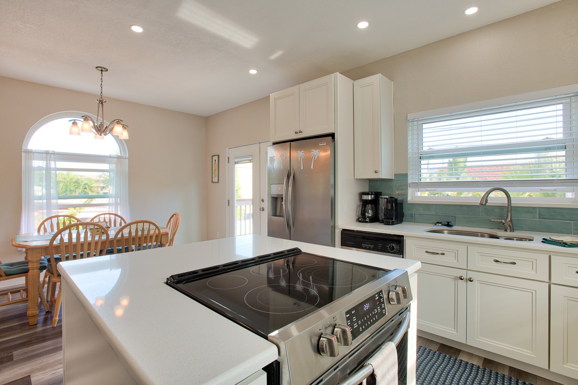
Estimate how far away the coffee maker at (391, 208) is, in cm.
279.5
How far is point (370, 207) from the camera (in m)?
2.969
